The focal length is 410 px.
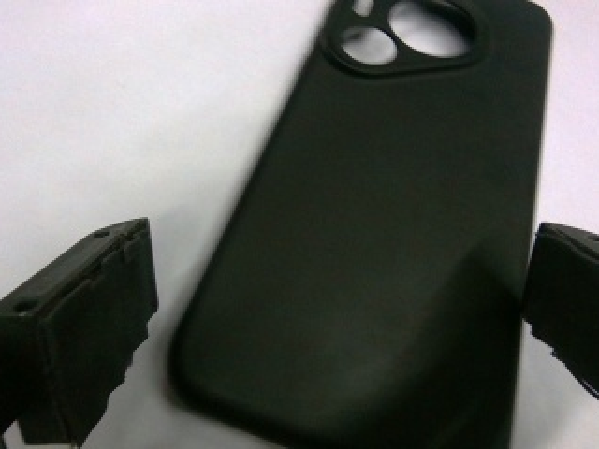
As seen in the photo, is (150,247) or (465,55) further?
(465,55)

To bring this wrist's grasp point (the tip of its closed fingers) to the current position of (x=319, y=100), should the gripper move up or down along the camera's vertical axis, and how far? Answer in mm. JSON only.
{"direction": "up", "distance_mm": 44}

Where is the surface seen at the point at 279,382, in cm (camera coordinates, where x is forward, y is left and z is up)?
(8.7, 0.4, -3.4)

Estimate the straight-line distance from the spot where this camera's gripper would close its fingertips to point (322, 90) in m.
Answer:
0.05

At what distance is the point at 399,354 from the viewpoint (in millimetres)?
91

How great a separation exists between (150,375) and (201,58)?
101 millimetres

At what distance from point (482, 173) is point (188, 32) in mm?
109

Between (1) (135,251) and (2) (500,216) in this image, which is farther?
(2) (500,216)

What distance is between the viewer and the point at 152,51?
5.42 inches

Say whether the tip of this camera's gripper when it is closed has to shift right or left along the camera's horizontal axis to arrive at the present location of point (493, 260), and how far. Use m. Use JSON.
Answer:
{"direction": "right", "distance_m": 0.039}

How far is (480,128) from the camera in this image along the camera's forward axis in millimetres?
120

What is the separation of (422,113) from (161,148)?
0.257 feet

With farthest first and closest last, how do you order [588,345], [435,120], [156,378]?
[435,120] → [156,378] → [588,345]

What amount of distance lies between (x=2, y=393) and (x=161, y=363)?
4.2 cm

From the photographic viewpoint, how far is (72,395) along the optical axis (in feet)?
0.20

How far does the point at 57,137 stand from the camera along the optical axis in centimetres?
12.1

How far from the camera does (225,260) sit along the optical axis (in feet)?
0.32

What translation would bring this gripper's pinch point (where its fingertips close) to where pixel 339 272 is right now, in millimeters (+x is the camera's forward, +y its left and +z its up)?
(-15, 0, -4)

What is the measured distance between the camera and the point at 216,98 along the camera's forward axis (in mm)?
131

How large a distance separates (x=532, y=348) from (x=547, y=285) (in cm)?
3.0

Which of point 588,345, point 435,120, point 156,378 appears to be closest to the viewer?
point 588,345

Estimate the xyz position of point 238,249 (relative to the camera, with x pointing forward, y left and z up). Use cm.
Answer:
(9.9, 1.5, -0.6)

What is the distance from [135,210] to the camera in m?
0.11

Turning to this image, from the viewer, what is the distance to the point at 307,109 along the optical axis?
0.12 meters

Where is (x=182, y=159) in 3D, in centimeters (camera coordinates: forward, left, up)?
(12.1, 3.5, 1.9)

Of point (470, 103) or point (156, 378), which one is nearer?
point (156, 378)
